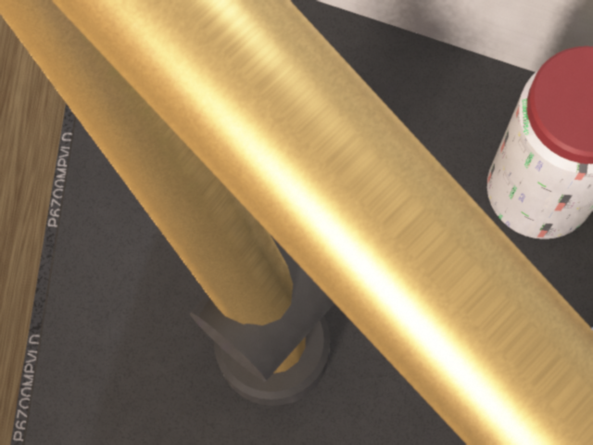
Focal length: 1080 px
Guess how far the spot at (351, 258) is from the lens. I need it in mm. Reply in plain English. The camera's distance to the spot at (351, 258) comes out to 251mm.
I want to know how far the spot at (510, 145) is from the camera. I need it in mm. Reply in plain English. The depth of the spot at (510, 145) is 650mm.
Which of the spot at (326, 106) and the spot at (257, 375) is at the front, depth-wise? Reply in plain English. When the spot at (326, 106) and the spot at (257, 375) are compared by distance to the camera, the closer is the spot at (326, 106).
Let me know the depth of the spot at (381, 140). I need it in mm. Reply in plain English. The spot at (381, 140) appears at a camera distance of 252mm.
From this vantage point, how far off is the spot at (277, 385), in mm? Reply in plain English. The estimated depth of the spot at (277, 385) from the camera is 669mm.
